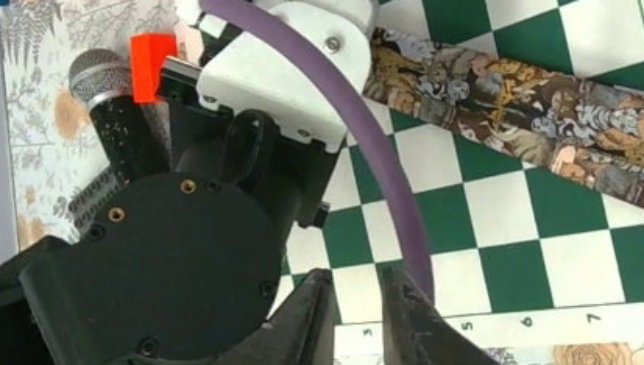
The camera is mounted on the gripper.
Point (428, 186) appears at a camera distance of 388 millimeters.
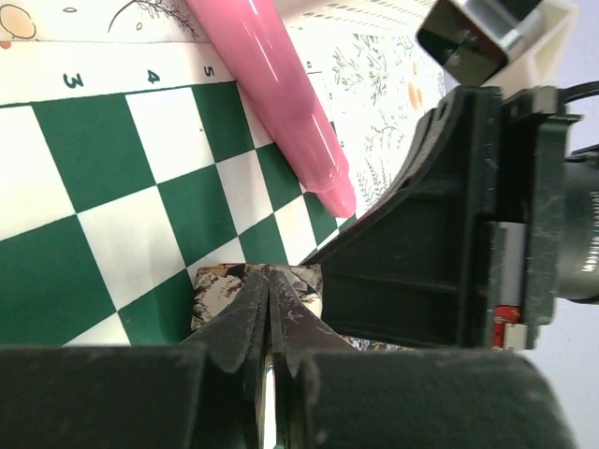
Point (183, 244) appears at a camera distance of 170 millimeters.
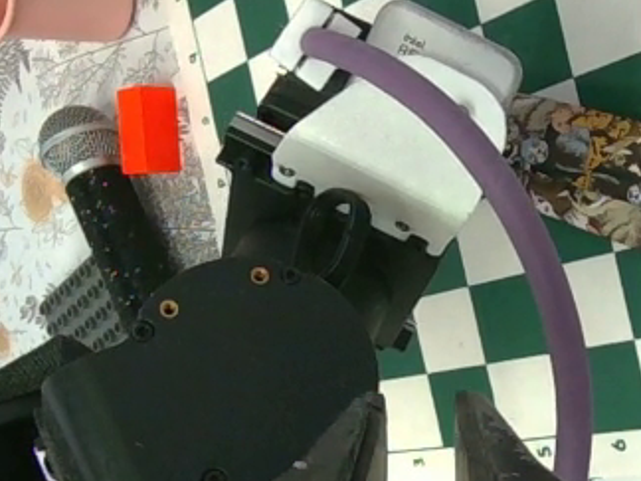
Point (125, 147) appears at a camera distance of 530 millimeters.
